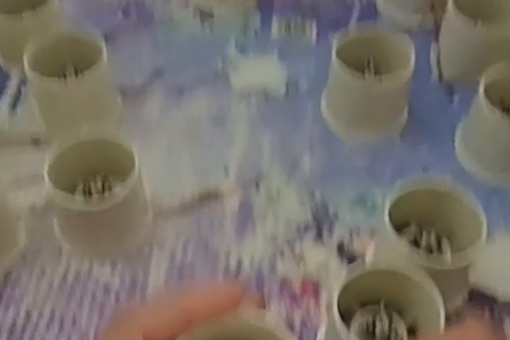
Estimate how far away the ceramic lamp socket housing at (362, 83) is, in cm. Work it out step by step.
Endpoints: (368, 23), (368, 142)
True size ≈ 7.6 cm
Size in the image = 142 − 23 = 119 px
Focal length ≈ 690 px
Distance from the camera = focal length × true size ÷ size in the image = 690 × 7.6 ÷ 119 = 44.1 cm
